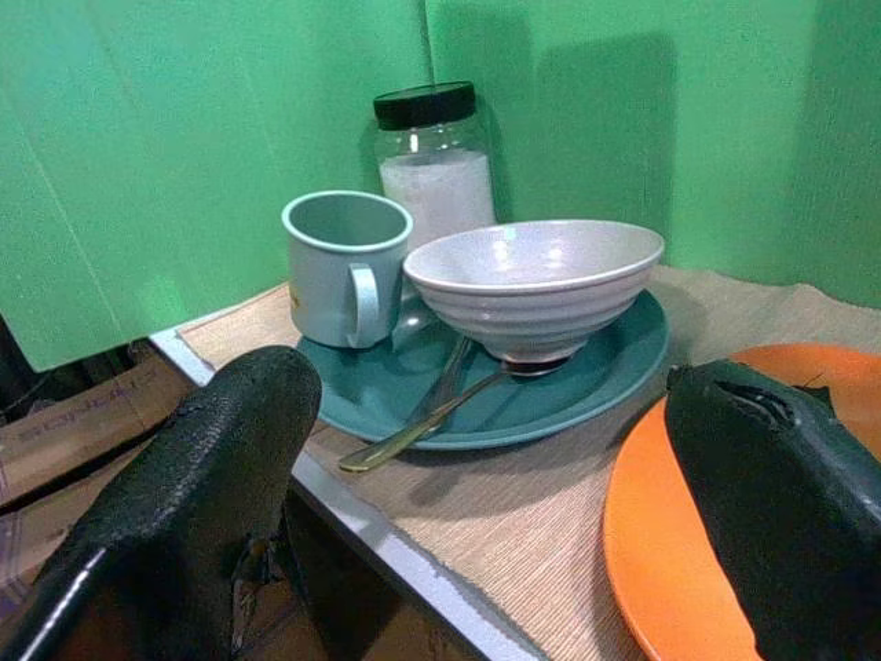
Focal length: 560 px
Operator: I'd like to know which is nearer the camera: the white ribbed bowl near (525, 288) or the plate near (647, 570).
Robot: The plate.
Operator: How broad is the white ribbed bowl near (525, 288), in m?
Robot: 0.113 meters.
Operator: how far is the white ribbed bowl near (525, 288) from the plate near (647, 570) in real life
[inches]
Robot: 4.9 inches.
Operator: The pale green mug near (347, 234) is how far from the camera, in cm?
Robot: 33.0 centimeters.
